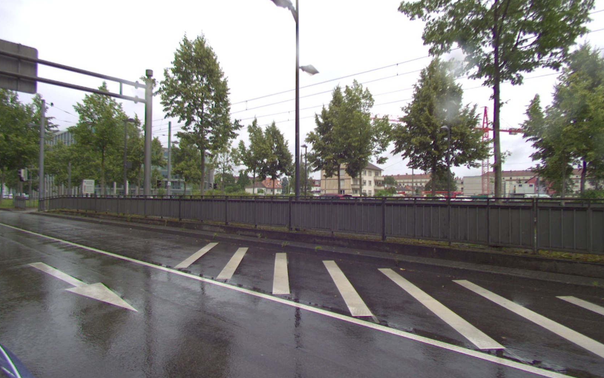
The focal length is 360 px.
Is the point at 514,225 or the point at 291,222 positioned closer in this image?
the point at 514,225

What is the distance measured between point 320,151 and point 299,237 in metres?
26.4

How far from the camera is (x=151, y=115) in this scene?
17.1 m

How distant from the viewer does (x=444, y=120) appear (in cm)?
2978

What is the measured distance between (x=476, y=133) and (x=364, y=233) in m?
26.2

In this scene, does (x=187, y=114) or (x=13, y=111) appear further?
(x=13, y=111)

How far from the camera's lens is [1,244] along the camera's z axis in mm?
10511

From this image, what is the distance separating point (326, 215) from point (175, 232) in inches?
242

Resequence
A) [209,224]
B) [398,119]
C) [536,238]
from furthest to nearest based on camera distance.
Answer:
[398,119] > [209,224] > [536,238]

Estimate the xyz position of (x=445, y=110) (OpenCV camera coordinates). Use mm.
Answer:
(12448, -6649, 31432)

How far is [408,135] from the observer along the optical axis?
95.3ft

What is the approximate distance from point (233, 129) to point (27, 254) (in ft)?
23.1

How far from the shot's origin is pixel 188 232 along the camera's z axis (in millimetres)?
12476

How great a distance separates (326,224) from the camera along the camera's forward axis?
9.05 m

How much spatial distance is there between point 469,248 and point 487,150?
25.4 meters

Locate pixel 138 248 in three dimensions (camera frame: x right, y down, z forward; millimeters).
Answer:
(-7201, 2521, 15668)

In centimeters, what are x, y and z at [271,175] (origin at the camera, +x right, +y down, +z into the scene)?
(-368, -164, 4345)

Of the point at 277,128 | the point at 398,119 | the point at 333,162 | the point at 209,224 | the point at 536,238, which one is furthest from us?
the point at 277,128

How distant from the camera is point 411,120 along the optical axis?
99.5 ft

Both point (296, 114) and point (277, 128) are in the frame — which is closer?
point (296, 114)

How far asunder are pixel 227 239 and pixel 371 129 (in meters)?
13.1

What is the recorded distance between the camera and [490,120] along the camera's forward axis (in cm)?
712

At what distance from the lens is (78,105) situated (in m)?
19.1
